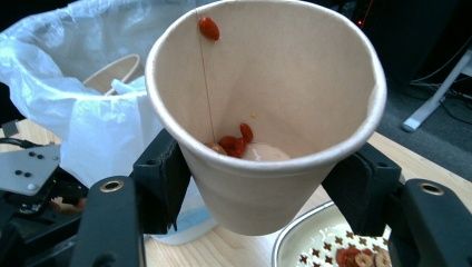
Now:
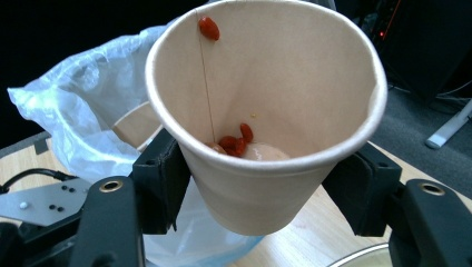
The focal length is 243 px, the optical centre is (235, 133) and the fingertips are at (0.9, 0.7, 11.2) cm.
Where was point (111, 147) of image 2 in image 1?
[72, 87]
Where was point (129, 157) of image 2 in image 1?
[91, 95]
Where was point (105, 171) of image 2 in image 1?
[66, 113]
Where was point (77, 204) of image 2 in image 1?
[47, 169]
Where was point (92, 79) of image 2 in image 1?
[57, 37]
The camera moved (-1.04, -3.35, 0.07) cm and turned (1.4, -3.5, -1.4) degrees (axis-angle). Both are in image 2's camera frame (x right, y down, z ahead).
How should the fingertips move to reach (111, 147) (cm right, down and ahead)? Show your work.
In image 1: (72, 87)
Lens distortion: small
Corrected for the turn = (72, 87) rotated by (-1.4, 3.5, 1.4) degrees = (94, 91)
Parallax in y = 91 − 147 = -56 px
Pixels from centre = 91 − 133 = -42 px
Depth = (focal length × move down − pixels from centre × move ahead) ÷ parallax = (243 × (-3.35) − (-42) × 0.07) ÷ (-56) = (-814.05 − (-2.94)) ÷ (-56) = -811.11 ÷ (-56) = 14.5 cm
Right of the camera = (x − centre x) × depth ÷ focal length = (111 − 235) × 14.5 ÷ 243 = -7.4 cm
Down from the camera = (y − centre y) × depth ÷ focal length = (147 − 133) × 14.5 ÷ 243 = 0.8 cm
Offset = (right, down, depth) − fingertips = (-7.4, 0.8, 14.5) − (0.9, 0.7, 11.2) = (-8.3, 0.1, 3.3) cm
If I closed now, would that point be between the fingertips? no
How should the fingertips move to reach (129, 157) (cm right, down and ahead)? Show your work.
In image 1: (91, 95)
Lens distortion: small
Corrected for the turn = (91, 95) rotated by (-1.4, 3.5, 1.4) degrees = (112, 99)
Parallax in y = 99 − 157 = -58 px
Pixels from centre = 99 − 133 = -34 px
Depth = (focal length × move down − pixels from centre × move ahead) ÷ parallax = (243 × (-3.35) − (-34) × 0.07) ÷ (-58) = (-814.05 − (-2.38)) ÷ (-58) = -811.67 ÷ (-58) = 14.0 cm
Right of the camera = (x − centre x) × depth ÷ focal length = (129 − 235) × 14.0 ÷ 243 = -6.1 cm
Down from the camera = (y − centre y) × depth ÷ focal length = (157 − 133) × 14.0 ÷ 243 = 1.4 cm
Offset = (right, down, depth) − fingertips = (-6.1, 1.4, 14.0) − (0.9, 0.7, 11.2) = (-7.0, 0.7, 2.8) cm
If I closed now, would that point be between the fingertips? no
